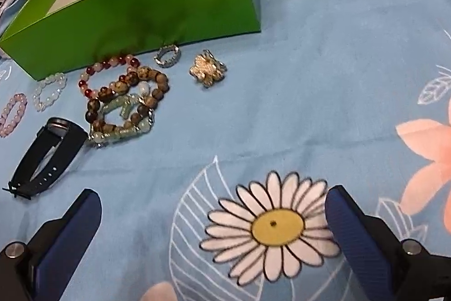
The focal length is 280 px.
If you cropped rows off the bottom of the photo one at a time, which of the dark watch at 61,134 or the gold brooch at 208,69 would disappear first?
the dark watch

Listing them right to left as the camera sees them, which should I name first, the dark watch at 61,134 or the gold brooch at 208,69?
the gold brooch

